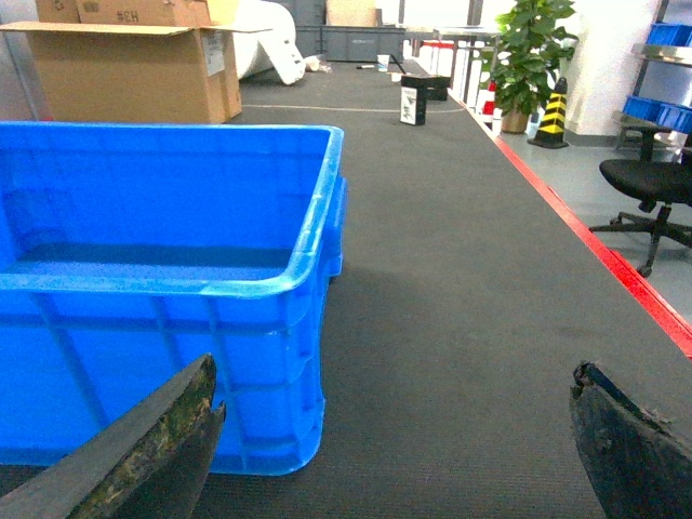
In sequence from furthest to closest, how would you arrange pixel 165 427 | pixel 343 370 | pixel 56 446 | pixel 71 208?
pixel 71 208 → pixel 343 370 → pixel 56 446 → pixel 165 427

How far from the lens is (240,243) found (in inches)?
22.23

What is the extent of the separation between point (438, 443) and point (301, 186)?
32.5 cm

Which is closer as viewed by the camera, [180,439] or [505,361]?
[180,439]

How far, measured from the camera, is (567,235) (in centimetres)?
66.7

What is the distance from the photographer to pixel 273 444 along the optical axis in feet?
0.97

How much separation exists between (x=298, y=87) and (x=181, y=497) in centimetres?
198.7

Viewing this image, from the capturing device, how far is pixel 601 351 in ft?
1.41

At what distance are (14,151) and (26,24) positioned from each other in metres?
0.81

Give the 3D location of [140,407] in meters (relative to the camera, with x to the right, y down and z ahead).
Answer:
(-0.040, 0.026, 0.081)

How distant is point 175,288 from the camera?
0.22 m

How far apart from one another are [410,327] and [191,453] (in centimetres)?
38.8

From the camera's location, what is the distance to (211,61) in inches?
44.70

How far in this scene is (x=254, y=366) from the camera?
25.5 cm

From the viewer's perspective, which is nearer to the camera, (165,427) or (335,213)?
(165,427)

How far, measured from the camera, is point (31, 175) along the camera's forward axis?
0.53 metres

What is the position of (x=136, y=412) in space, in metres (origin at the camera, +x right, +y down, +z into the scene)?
(-0.040, 0.027, 0.080)
